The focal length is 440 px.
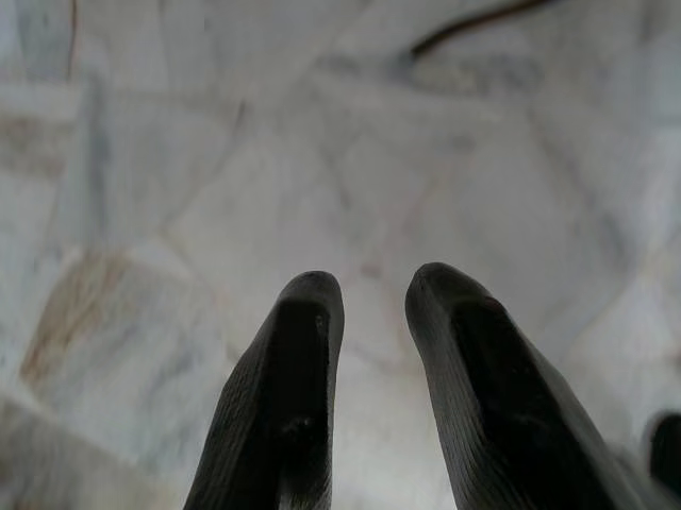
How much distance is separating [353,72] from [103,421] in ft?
2.655

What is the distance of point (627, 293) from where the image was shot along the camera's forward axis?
63.6 centimetres

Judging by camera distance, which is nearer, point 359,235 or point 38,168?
point 359,235

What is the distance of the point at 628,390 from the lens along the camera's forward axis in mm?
614

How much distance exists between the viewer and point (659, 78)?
0.799m

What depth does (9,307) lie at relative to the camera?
86.7cm

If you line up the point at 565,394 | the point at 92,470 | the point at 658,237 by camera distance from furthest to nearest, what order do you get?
the point at 92,470 → the point at 658,237 → the point at 565,394

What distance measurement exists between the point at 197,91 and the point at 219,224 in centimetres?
27.7

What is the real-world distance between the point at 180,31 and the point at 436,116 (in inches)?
21.76

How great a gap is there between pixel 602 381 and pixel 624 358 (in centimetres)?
4.6

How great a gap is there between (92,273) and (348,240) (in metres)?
0.516

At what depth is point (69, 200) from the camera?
0.874 metres

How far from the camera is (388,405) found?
0.681 meters

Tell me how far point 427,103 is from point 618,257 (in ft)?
1.362

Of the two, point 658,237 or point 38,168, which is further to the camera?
point 38,168

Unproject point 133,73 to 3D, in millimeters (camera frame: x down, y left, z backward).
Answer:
(-376, 435, -882)

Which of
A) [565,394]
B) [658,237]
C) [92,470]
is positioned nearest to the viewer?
[565,394]

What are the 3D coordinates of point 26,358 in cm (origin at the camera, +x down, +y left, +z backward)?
(20.2, 62.9, -84.7)

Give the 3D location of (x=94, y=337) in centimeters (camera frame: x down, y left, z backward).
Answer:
(15.6, 48.1, -82.4)

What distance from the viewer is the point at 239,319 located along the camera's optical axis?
2.517 feet

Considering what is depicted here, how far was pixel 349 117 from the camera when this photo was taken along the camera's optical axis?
809mm

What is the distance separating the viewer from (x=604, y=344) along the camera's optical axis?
0.630m

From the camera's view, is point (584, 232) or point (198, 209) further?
point (198, 209)
